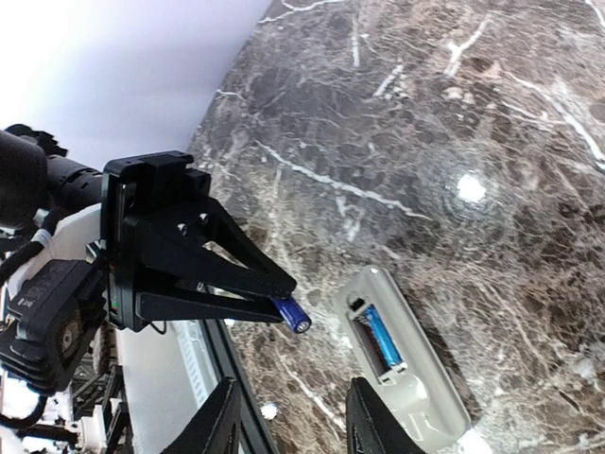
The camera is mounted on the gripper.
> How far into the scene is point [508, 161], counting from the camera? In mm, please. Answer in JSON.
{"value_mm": 170}
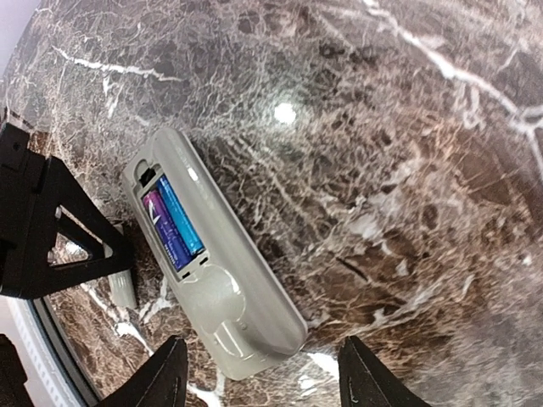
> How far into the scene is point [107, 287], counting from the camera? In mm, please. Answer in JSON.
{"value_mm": 183}
